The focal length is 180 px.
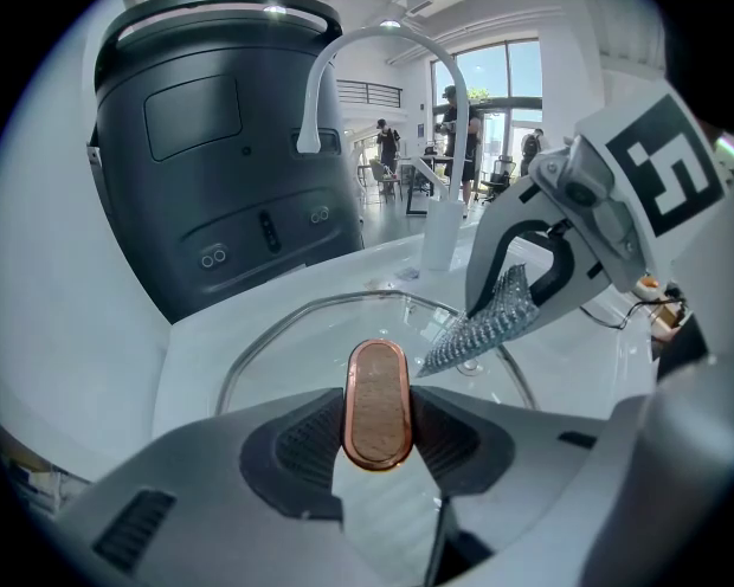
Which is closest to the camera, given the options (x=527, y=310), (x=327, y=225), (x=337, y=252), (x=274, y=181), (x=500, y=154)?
(x=527, y=310)

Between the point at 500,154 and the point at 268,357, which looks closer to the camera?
the point at 268,357

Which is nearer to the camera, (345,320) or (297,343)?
(297,343)

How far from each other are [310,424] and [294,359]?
0.462 feet

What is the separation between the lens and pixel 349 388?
99mm

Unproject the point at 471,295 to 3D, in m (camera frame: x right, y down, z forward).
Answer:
(0.085, 0.001, 0.131)

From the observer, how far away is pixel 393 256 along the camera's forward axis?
1.045 ft

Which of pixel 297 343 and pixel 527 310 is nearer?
pixel 527 310

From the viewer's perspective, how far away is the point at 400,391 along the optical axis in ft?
0.313

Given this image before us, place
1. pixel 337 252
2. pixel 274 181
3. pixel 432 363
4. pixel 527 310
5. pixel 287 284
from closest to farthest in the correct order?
pixel 527 310 < pixel 432 363 < pixel 287 284 < pixel 274 181 < pixel 337 252

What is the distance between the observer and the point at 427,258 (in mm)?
287

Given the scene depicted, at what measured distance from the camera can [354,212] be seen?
18.52 inches

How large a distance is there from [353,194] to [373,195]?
2874 mm

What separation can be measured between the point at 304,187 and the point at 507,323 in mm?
407

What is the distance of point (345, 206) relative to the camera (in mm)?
429

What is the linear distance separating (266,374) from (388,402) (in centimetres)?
14.7

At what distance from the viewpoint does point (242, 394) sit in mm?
150

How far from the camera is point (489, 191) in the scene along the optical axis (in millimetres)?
2246

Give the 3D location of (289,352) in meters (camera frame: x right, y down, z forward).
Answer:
(-0.091, 0.068, 0.193)

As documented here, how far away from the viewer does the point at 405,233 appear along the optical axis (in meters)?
1.824

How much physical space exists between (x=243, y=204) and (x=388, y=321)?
12.89 inches

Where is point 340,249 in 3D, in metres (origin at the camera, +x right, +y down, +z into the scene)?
(-0.072, -0.119, 0.466)

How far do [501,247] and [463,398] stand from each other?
105 mm
